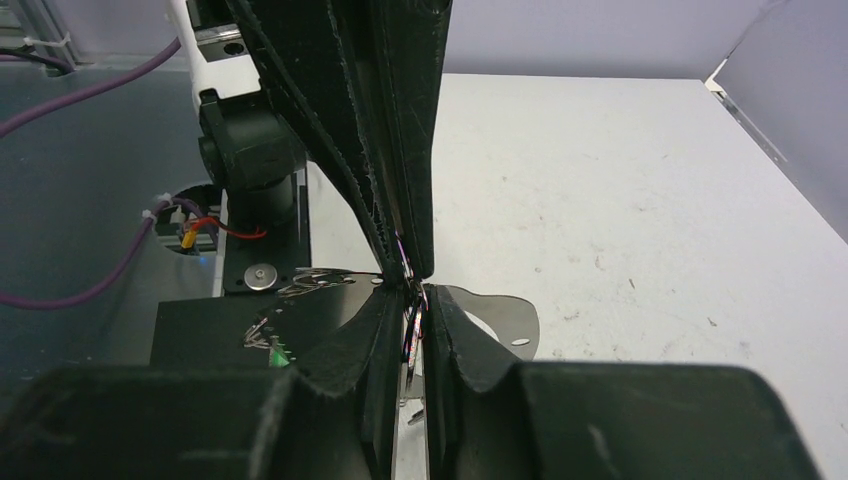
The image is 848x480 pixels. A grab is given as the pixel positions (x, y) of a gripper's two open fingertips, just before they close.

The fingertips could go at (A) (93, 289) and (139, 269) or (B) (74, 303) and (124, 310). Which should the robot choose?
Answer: B

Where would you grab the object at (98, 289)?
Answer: [[93, 280], [140, 277]]

